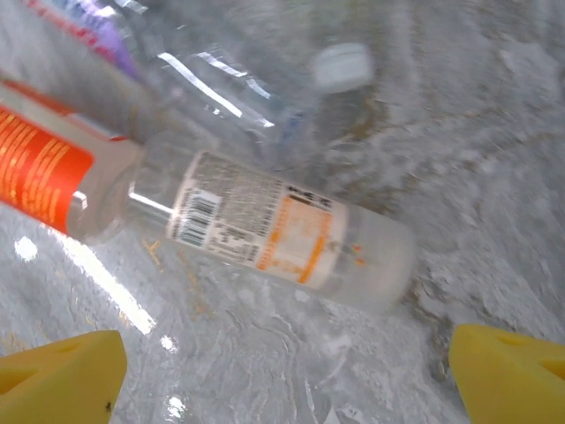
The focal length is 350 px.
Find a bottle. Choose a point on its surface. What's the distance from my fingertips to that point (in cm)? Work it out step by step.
Where the fingertips would meet: at (287, 343), depth ≈ 9.3 cm
Bottle: at (67, 170), depth ≈ 15.0 cm
Ahead = object depth - fingertip depth = 15.0 - 9.3 = 5.7 cm
Right of the fingertips ≈ -9.6 cm
Down from the fingertips ≈ -5.4 cm
Distance = √(ahead² + right² + down²) = √(5.7² + (-9.6)² + (-5.4)²) = 12.4 cm
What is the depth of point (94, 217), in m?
0.159
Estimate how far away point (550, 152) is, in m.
0.242
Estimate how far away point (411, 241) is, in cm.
19.2
